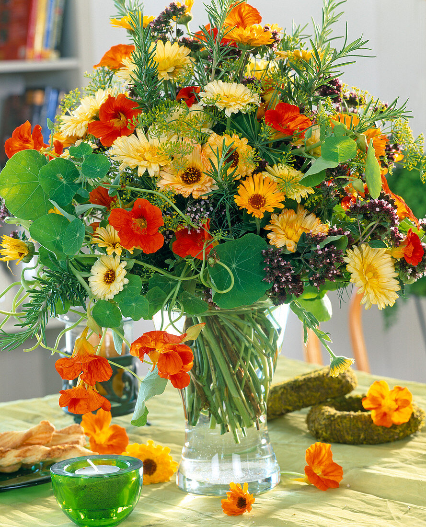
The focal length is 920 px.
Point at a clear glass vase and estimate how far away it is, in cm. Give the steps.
Location: (230, 400)
Edges: (217, 495), (243, 309)
Apparent size = sqrt((243 - 217)^2 + (495 - 309)^2) = 188 px
Physical size ≈ 21.4 cm
Depth = focal length * physical size / apparent size = 920 * 21.4 / 188 = 104.7 cm
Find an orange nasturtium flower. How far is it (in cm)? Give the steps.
Location: (166, 355)
Edges: (141, 336), (189, 379)
Apparent size = sqrt((189 - 141)^2 + (379 - 336)^2) = 64 px
Physical size ≈ 6.1 cm
Depth = focal length * physical size / apparent size = 920 * 6.1 / 64 = 87.7 cm
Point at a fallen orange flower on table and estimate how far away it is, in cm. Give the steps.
Location: (388, 404)
Edges: (367, 394), (410, 414)
Apparent size = sqrt((410 - 367)^2 + (414 - 394)^2) = 47 px
Physical size ≈ 6.4 cm
Depth = focal length * physical size / apparent size = 920 * 6.4 / 47 = 125.3 cm
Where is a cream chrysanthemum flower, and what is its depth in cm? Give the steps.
Location: (373, 275)
Edges: (358, 247), (388, 305)
Apparent size = sqrt((388 - 358)^2 + (305 - 247)^2) = 65 px
Physical size ≈ 6.6 cm
Depth = focal length * physical size / apparent size = 920 * 6.6 / 65 = 93.4 cm
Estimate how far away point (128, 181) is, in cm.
97.6
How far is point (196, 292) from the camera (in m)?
0.988
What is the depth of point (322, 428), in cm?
124.9
